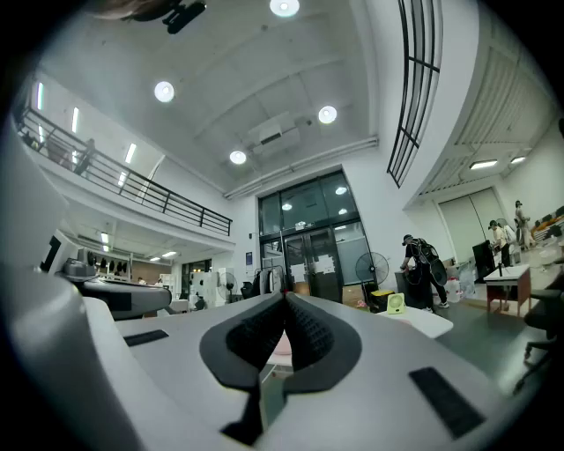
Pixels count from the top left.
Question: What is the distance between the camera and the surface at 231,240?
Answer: about 5.18 meters

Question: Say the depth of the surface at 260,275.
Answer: about 4.20 meters

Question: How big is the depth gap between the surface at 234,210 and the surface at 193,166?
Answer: about 1.42 meters

